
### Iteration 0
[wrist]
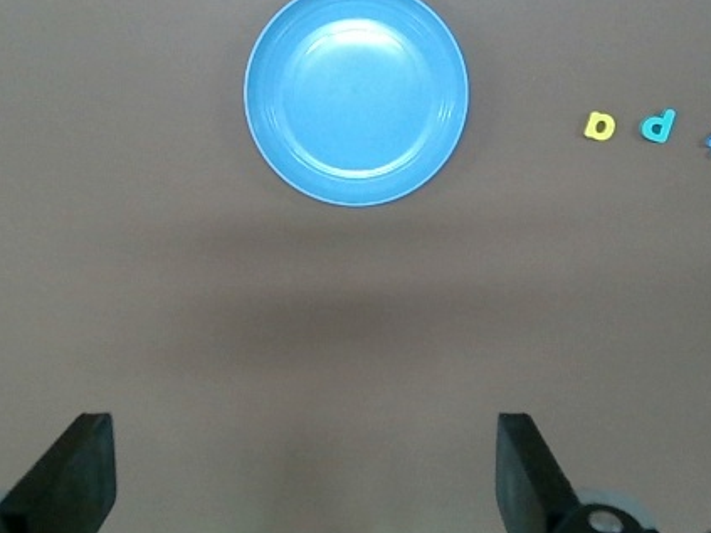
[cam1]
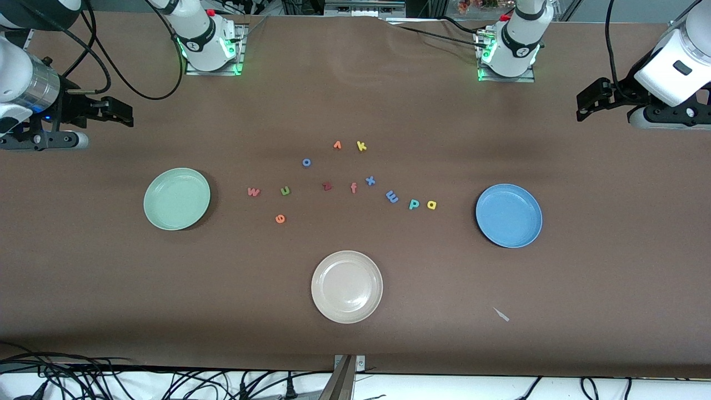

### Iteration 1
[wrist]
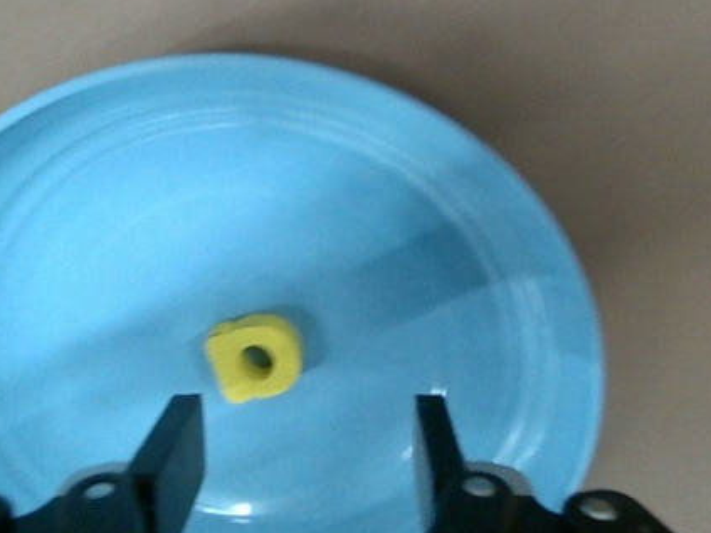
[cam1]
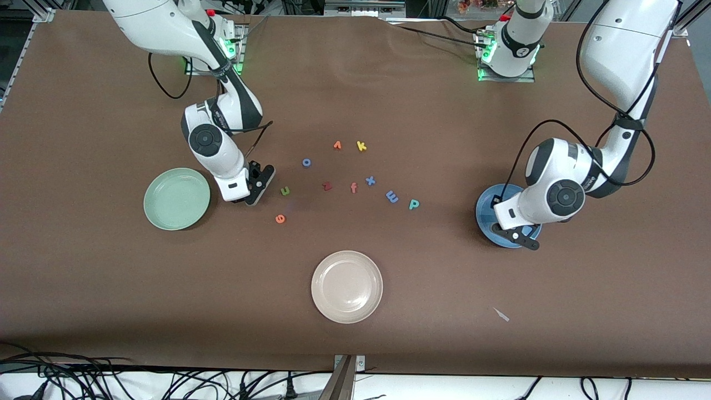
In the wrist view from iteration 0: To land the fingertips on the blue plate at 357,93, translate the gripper 18 millimeters to the right, 105 millimeters up and 435 millimeters forward.
